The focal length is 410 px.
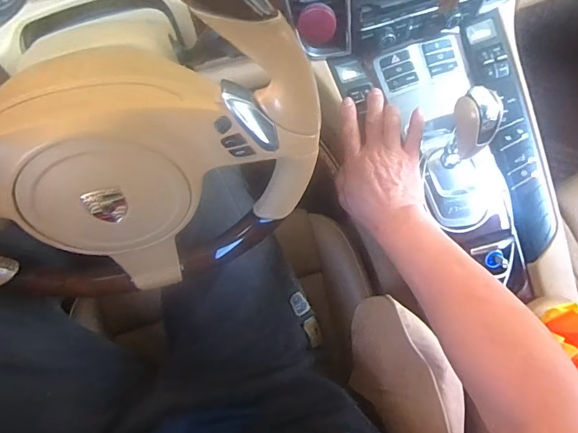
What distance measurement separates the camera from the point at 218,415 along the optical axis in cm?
47.1

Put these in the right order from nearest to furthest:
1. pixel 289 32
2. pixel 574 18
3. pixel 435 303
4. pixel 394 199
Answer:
pixel 289 32 → pixel 435 303 → pixel 394 199 → pixel 574 18

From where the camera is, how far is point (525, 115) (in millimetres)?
535

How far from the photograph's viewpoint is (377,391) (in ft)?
1.700

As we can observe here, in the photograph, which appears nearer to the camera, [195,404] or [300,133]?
[300,133]

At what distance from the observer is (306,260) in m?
0.664

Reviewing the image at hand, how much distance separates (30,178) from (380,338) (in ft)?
1.352

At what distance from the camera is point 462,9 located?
52.1cm

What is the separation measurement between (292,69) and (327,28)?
20.6 centimetres

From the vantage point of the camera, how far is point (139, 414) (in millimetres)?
494

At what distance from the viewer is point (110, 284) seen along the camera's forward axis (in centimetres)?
43.3

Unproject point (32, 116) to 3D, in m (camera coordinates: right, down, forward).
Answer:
(-0.181, -0.070, 0.283)

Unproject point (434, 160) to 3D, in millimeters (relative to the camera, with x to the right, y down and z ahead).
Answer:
(202, -78, 569)

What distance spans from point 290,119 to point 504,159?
0.351 meters

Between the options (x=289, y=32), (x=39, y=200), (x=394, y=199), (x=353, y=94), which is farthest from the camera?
(x=353, y=94)

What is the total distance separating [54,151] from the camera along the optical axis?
0.281 metres

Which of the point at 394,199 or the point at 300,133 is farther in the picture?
the point at 394,199

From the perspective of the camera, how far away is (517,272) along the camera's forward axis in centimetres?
54.0

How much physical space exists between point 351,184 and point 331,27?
0.595 feet

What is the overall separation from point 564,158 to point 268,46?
1.030 m

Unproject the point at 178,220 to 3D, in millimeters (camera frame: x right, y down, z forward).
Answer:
(-100, 4, 366)

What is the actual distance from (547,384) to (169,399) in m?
0.404

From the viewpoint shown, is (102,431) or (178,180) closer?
(178,180)
